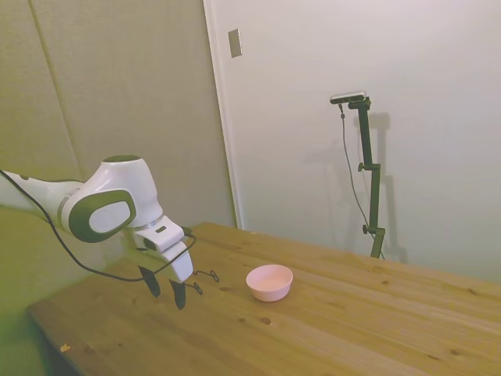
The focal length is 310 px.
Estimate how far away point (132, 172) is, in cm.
56.3
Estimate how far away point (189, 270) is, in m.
0.617
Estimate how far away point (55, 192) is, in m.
0.563
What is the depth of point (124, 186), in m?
0.556
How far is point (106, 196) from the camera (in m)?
0.522
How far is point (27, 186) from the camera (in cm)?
53.2
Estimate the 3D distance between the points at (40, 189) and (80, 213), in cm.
12.1
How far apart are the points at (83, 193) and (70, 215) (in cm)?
4.1
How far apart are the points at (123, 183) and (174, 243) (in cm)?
14.7
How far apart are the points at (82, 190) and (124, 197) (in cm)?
6.9
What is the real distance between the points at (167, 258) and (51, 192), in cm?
24.3
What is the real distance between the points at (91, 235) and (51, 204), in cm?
11.3
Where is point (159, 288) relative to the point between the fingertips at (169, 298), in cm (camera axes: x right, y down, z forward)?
-3.1, -1.6, 2.4
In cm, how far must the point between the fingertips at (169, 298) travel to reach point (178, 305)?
5.0
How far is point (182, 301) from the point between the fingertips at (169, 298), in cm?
5.1
